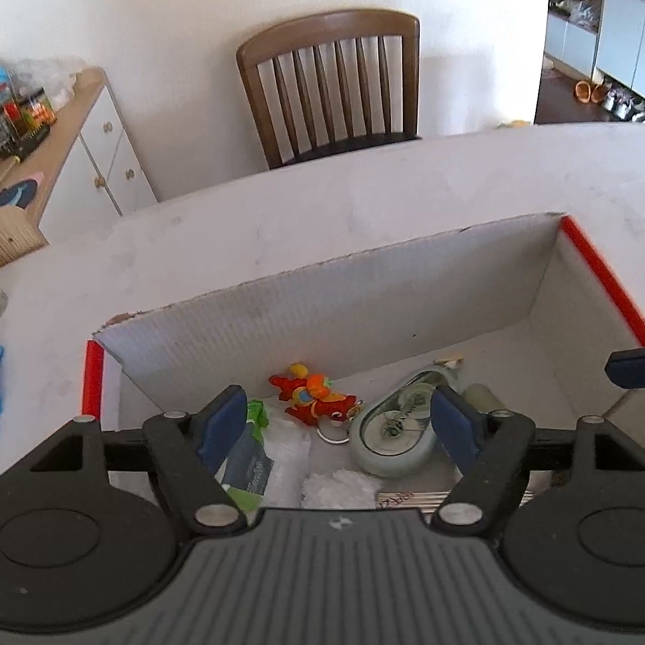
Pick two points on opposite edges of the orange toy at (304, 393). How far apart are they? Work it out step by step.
True size: about 4.9 cm
Endpoints: (279, 375), (343, 420)
Size in the image = sqrt((343 - 279)^2 + (420 - 375)^2) = 78 px
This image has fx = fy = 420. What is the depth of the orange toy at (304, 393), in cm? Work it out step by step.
Depth = focal length * true size / size in the image = 420 * 4.9 / 78 = 26.4 cm
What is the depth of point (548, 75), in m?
2.288
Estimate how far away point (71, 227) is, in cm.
54.0
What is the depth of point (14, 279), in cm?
39.9
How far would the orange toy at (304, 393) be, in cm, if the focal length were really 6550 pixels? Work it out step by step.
Depth = focal length * true size / size in the image = 6550 * 4.9 / 78 = 411.5 cm
